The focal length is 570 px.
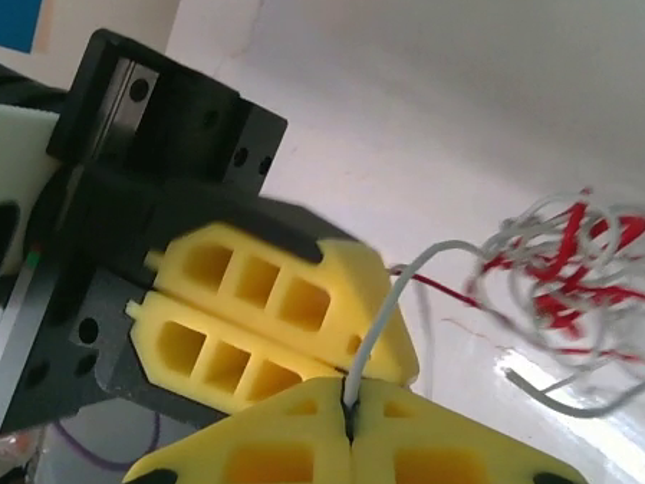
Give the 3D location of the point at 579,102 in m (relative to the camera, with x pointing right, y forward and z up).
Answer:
(0.114, 0.242, 0.062)

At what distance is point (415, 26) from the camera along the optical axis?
1.078 ft

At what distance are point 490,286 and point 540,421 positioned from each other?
64 mm

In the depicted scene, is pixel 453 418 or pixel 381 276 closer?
pixel 453 418

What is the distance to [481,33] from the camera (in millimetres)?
288

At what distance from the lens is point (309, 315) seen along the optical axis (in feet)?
0.434

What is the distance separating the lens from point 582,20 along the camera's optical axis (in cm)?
24.3

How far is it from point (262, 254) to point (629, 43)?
19.3 cm

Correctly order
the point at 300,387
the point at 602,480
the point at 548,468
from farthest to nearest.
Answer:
the point at 602,480 → the point at 300,387 → the point at 548,468

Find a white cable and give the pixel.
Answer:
(385, 306)

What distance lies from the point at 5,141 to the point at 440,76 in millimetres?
240

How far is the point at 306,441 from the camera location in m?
0.073

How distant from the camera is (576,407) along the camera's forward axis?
0.234 metres

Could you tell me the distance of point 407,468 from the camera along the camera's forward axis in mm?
73

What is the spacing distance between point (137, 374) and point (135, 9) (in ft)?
2.104

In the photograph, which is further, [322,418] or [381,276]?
[381,276]

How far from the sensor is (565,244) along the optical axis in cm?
24.1

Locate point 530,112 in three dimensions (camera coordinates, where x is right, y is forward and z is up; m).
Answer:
(0.100, 0.262, 0.062)
